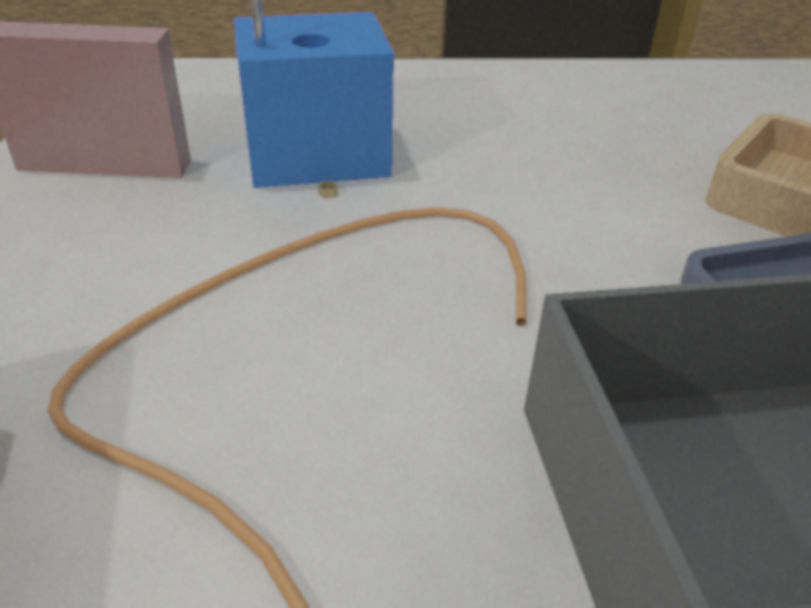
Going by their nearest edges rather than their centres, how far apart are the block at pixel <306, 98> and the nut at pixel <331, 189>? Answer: 0.7 centimeters
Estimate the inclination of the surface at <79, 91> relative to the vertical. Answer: 0 degrees
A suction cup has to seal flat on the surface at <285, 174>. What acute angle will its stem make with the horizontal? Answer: 0 degrees
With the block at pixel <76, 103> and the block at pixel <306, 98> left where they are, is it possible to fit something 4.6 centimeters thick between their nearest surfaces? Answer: no
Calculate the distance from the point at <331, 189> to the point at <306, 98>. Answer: 4.8 centimeters
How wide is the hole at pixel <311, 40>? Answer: 2.0 centimeters
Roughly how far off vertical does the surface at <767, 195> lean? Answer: 0 degrees
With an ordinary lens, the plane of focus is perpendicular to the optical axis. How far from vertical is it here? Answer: 39 degrees
